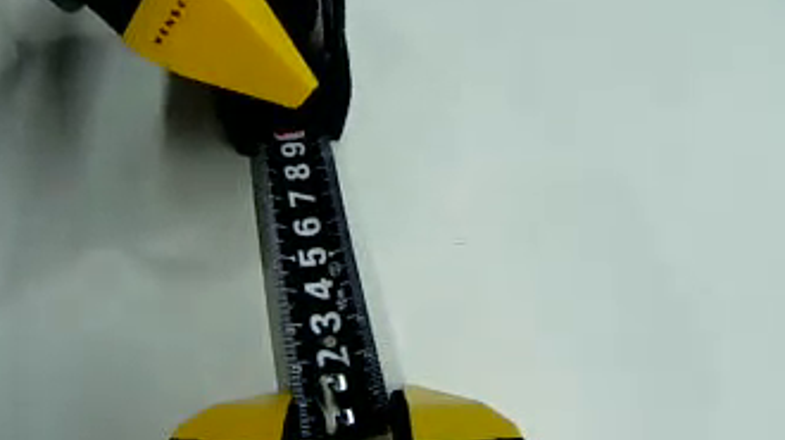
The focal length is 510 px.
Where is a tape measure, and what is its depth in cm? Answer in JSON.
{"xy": [324, 338], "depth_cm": 12.0}
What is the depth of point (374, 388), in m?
0.112
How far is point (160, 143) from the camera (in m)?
0.177
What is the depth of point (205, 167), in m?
0.169
